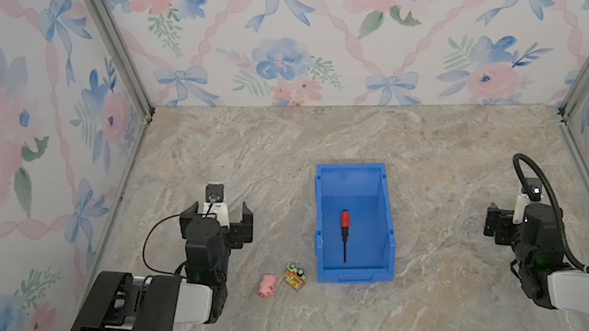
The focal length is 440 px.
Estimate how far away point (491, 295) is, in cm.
89.9
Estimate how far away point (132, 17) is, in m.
1.032
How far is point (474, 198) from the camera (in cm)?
104.8
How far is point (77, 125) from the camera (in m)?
0.949
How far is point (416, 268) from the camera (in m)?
0.936
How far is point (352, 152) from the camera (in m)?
1.137
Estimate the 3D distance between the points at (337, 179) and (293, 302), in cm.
33.1
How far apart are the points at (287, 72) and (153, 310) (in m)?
0.795
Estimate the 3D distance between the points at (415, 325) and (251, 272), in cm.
35.0
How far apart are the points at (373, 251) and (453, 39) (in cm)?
55.5
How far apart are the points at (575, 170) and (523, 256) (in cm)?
45.9
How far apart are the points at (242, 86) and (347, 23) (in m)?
0.343
